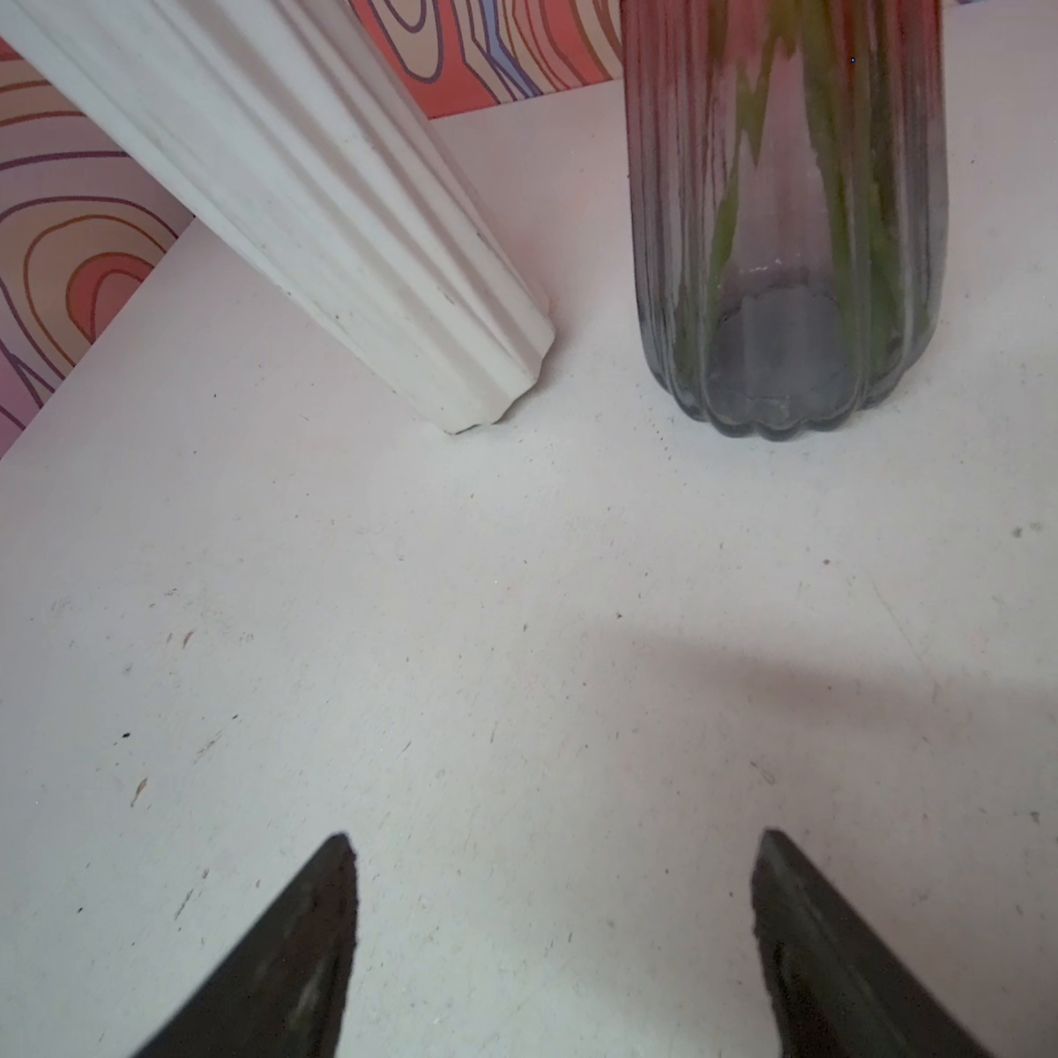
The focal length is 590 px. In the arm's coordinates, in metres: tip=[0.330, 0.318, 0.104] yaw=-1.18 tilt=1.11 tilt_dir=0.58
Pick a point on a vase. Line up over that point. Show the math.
Vase: at (786, 152)
Where the gripper would land: (653, 905)
Gap right in the picture: about 0.070 m
Gap up in the picture: about 0.142 m
Picture right, in the arm's axes = (cos(yaw), sin(yaw)) = (cos(-1.18), sin(-1.18)) = (0.381, -0.925)
Picture up, in the arm's axes = (-sin(yaw), cos(yaw)) = (0.925, 0.381)
Move = gap right * picture right + gap up * picture up = 0.070 * (0.381, -0.925) + 0.142 * (0.925, 0.381) = (0.158, -0.011) m
Goal = tip + move = (0.330, 0.318) + (0.158, -0.011) = (0.488, 0.307) m
Distance to move = sqrt(0.158^2 + (-0.011)^2) = 0.158 m
Lined up to begin with (within 0.02 m)? 0.158 >= 0.02, so no
